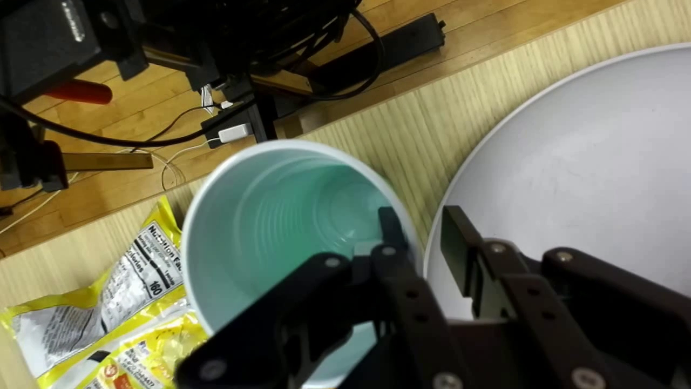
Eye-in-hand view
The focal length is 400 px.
<question>The point at [555, 225] is less than 100 millimetres from camera, true? Reply YES or NO.</question>
<answer>NO</answer>
<question>The point at [153, 272] is less than 500 millimetres from camera, true? Reply YES or NO.</question>
<answer>YES</answer>
<question>The point at [183, 357] is less than 500 millimetres from camera, true? Reply YES or NO.</question>
<answer>YES</answer>
<question>The point at [196, 324] is less than 600 millimetres from camera, true? Reply YES or NO.</question>
<answer>YES</answer>
<question>The point at [502, 103] is less than 200 millimetres from camera, true? Reply YES or NO.</question>
<answer>NO</answer>
<question>The point at [483, 190] is less than 390 millimetres from camera, true? Reply YES or NO.</question>
<answer>YES</answer>
<question>Checking: how far is the point at [569, 14] from my camera right now? Roughly is fine. Write numbers in words.</question>
<answer>eight hundred fifty millimetres</answer>
